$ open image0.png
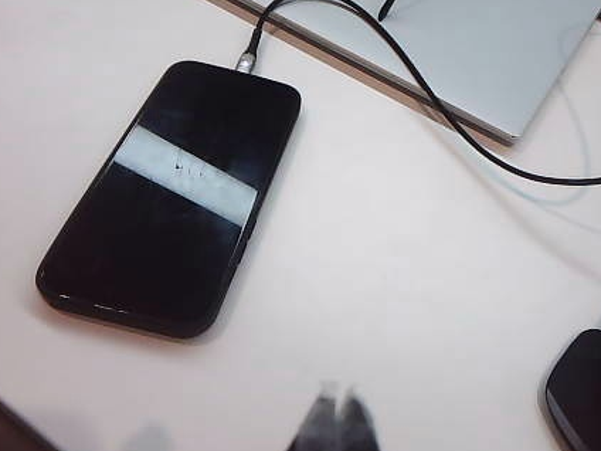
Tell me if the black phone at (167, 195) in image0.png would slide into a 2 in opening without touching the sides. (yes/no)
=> No.
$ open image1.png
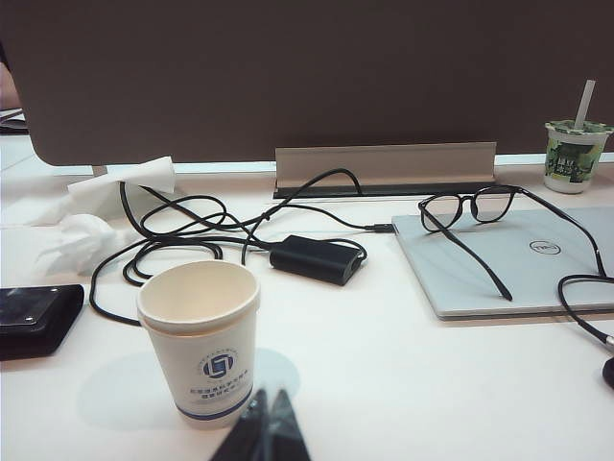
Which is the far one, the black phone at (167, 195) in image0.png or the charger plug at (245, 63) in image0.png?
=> The charger plug.
